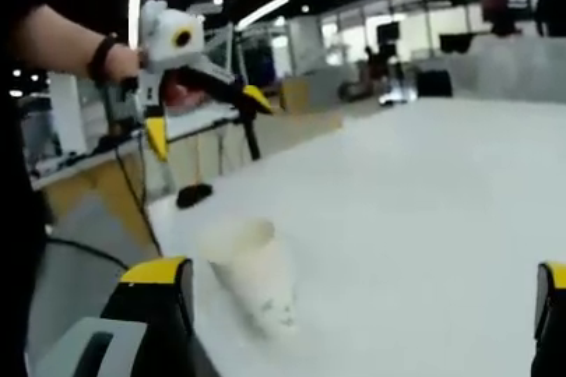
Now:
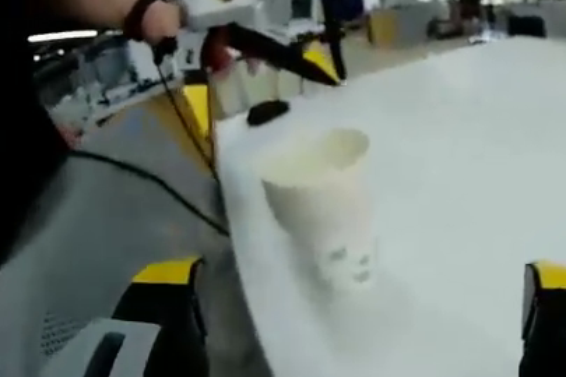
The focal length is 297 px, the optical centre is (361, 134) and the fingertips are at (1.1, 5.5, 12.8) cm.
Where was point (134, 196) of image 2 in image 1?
[95, 272]
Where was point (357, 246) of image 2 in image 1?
[282, 299]
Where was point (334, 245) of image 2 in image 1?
[264, 298]
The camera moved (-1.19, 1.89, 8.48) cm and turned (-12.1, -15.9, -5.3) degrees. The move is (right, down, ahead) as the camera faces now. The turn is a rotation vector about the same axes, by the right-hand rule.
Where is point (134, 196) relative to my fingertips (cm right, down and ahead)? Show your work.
Same point in image 1: (95, 272)
Lens distortion: too large to triangulate
Depth by eye ~ 22.0 cm
Right of the camera ~ -21.8 cm
Down from the camera ~ 5.9 cm
Offset = (right, down, depth) - fingertips = (-21.8, 5.9, 22.0) - (1.1, 5.5, 12.8) = (-22.9, 0.4, 9.2) cm
If I closed now, would that point be between the fingertips? no
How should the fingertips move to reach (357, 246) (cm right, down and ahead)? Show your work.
Same point in image 1: (282, 299)
Lens distortion: too large to triangulate
Depth by eye ~ 17.6 cm
Right of the camera ~ -0.2 cm
Down from the camera ~ 6.9 cm
Offset = (right, down, depth) - fingertips = (-0.2, 6.9, 17.6) - (1.1, 5.5, 12.8) = (-1.3, 1.4, 4.8) cm
If I closed now, would that point be between the fingertips? no
